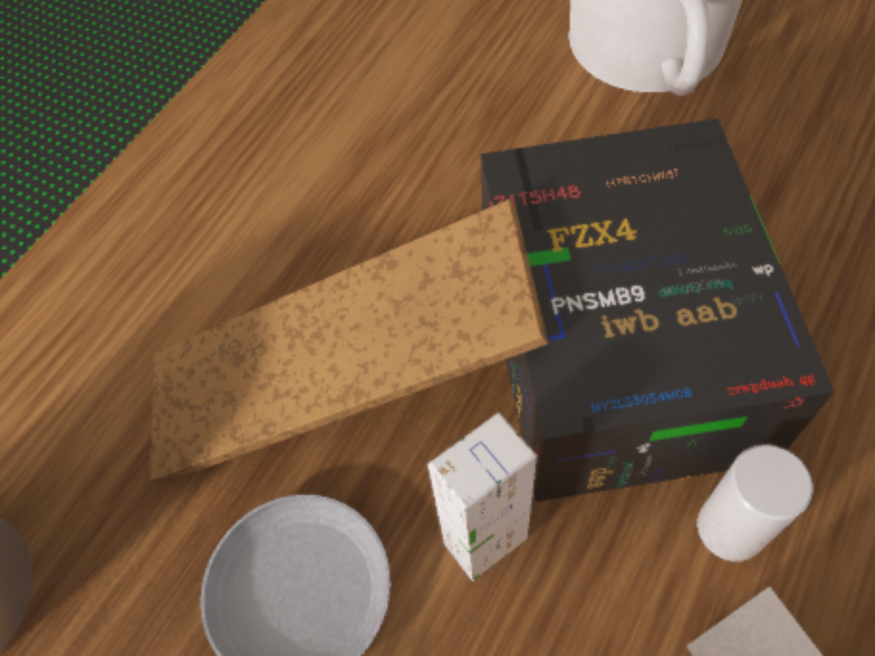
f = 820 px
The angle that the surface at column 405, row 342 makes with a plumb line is 66°.
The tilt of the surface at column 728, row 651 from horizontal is 67°.
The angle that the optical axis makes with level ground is 60°.
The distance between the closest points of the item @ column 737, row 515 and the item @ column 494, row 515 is 68 mm.
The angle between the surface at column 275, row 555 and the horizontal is 0°.
